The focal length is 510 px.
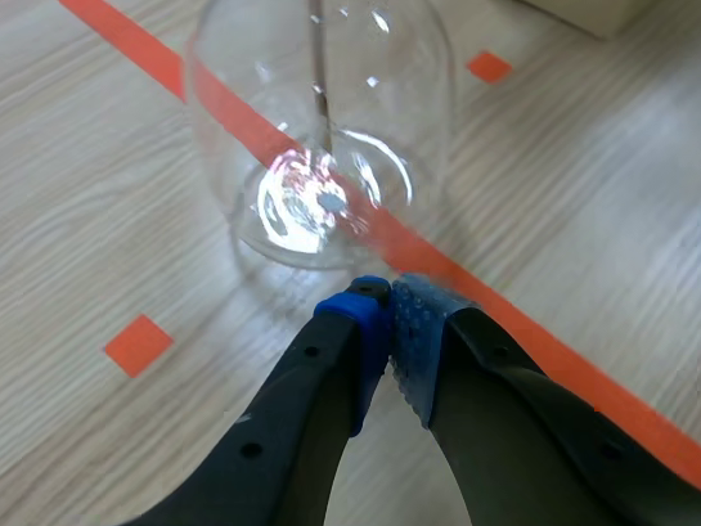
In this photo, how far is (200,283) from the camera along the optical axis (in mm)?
200

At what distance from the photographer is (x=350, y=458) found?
163mm

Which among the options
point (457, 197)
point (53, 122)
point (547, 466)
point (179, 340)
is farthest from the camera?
point (53, 122)

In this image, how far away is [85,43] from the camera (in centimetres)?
28.1

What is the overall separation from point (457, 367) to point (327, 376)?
0.027 m

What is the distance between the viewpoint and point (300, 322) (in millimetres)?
189

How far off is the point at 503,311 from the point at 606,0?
0.573 feet

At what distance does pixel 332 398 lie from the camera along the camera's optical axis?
8.7 centimetres

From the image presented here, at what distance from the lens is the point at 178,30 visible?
28.3 cm

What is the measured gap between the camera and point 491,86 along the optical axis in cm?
25.0

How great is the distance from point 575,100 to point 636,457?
21.7 centimetres

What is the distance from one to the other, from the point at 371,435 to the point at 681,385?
0.355 feet

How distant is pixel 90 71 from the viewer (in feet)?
0.879

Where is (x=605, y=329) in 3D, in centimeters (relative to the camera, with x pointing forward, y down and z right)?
(18.3, 2.5, 9.3)

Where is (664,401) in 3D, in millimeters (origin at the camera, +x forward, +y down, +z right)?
(169, 47, 107)

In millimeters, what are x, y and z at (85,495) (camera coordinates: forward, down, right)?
(161, 76, -86)

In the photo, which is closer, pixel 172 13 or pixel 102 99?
pixel 102 99

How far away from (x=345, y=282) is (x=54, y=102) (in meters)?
0.183

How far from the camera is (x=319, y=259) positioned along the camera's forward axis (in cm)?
20.2

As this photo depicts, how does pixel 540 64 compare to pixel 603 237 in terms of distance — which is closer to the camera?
pixel 603 237

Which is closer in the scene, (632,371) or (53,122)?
(632,371)

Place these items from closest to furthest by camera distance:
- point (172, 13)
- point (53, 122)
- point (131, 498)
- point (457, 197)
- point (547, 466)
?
point (547, 466)
point (131, 498)
point (457, 197)
point (53, 122)
point (172, 13)

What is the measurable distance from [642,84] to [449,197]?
121mm
